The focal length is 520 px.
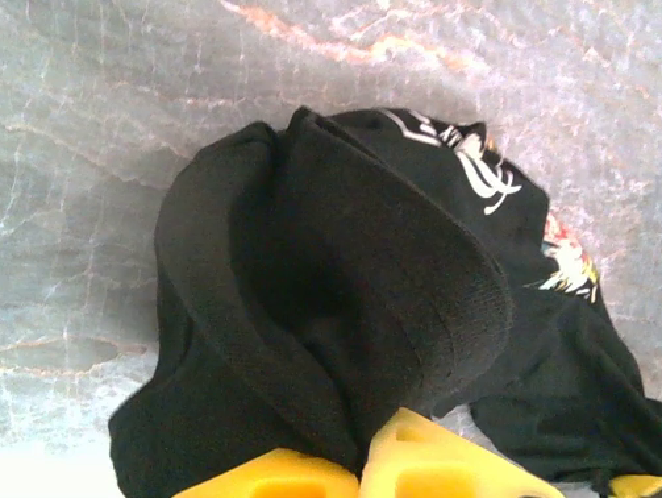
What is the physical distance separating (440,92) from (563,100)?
0.134 m

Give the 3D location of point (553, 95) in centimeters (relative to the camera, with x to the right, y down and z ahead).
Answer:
(17.6, -12.2, 40.1)

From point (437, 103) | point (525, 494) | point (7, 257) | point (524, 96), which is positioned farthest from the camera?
point (524, 96)

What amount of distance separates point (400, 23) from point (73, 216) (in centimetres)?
21.9

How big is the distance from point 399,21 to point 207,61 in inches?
5.04

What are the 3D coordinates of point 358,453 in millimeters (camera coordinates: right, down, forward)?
(4, 30, 76)

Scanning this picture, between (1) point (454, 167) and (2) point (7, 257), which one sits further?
(1) point (454, 167)

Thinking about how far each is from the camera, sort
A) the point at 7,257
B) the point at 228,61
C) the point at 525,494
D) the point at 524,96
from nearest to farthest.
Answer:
the point at 525,494 → the point at 7,257 → the point at 228,61 → the point at 524,96

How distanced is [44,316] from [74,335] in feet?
0.051

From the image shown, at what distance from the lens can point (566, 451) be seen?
404 millimetres

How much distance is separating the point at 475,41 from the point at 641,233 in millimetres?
275

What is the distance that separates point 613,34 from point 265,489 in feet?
1.623

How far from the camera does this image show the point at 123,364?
25.5cm

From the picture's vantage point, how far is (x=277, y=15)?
27.7cm

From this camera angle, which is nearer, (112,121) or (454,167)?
(112,121)

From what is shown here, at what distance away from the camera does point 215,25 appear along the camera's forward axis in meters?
0.262

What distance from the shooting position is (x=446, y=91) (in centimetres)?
34.4

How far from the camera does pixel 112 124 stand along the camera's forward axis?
242 millimetres

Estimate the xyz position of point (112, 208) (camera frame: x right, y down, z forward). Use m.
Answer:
(-0.102, -0.019, 0.246)

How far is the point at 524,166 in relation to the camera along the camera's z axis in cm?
39.0

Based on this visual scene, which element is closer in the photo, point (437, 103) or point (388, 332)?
point (388, 332)

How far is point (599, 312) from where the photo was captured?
41.4cm

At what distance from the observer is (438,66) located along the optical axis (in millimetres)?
338
